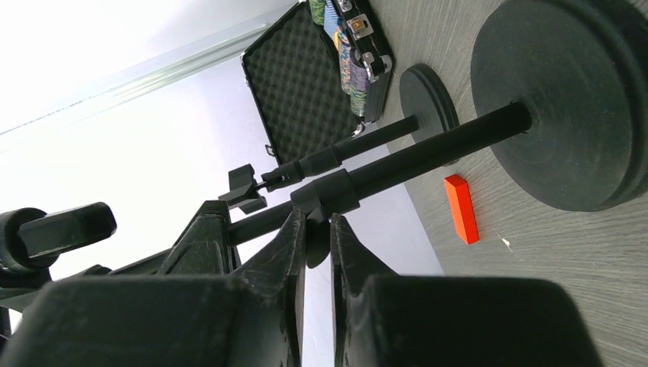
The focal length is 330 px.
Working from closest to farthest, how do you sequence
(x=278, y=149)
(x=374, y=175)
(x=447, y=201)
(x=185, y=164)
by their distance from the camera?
(x=374, y=175)
(x=447, y=201)
(x=278, y=149)
(x=185, y=164)

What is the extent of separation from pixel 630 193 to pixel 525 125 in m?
0.05

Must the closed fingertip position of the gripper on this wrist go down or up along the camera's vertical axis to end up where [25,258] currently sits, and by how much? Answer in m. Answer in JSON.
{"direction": "down", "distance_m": 0.019}

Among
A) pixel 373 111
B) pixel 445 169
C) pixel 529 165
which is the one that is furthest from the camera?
pixel 373 111

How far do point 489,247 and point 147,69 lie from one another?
816 millimetres

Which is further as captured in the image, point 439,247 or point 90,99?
point 90,99

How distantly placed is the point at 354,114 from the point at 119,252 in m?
0.61

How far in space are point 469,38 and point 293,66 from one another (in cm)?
50.4

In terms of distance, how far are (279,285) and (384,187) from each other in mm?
100

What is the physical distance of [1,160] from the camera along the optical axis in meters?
0.82

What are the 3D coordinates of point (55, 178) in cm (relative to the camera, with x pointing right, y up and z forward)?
(-66.0, 1.5, 79.7)

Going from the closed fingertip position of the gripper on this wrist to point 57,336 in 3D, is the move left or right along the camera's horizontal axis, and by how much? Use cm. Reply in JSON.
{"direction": "left", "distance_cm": 2.2}

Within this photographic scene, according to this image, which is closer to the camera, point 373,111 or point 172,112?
point 373,111

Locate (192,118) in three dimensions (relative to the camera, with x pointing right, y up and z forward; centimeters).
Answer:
(-31.8, 15.6, 78.2)

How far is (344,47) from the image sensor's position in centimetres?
43.7

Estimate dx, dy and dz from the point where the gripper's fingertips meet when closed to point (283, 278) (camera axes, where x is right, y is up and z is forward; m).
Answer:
(-0.007, -0.005, -0.072)

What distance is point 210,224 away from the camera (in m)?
0.16

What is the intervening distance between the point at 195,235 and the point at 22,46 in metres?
0.77

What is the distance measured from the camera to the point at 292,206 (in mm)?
168

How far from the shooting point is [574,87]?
136mm

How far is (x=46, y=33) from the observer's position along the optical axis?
0.63 m

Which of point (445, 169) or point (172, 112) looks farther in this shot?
point (172, 112)

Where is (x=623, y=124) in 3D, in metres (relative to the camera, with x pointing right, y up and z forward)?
(0.111, 0.022, 0.122)

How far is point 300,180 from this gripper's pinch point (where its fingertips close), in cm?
19.6

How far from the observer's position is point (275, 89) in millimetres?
701

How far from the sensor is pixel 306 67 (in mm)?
664

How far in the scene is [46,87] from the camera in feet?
2.45
